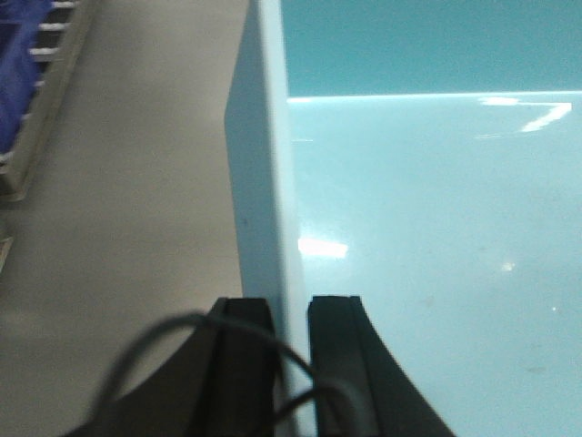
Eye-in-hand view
Where along the depth axis is the bin near (x=418, y=237), counting from the camera?
about 0.211m
what's the real distance the spot at pixel (x=514, y=289) to the bin near (x=418, y=237)
about 0.048m
I want to know how far the spot at pixel (x=489, y=154) is from the camera.
about 0.220m
What is the distance between the camera and the spot at pixel (x=231, y=153)?
about 0.207m
How far into the scene is the spot at pixel (x=514, y=289), counting from the camera?
about 0.207m
Which sits in front relative to the camera, the spot at pixel (x=549, y=345) or the spot at pixel (x=348, y=401)?
the spot at pixel (x=348, y=401)
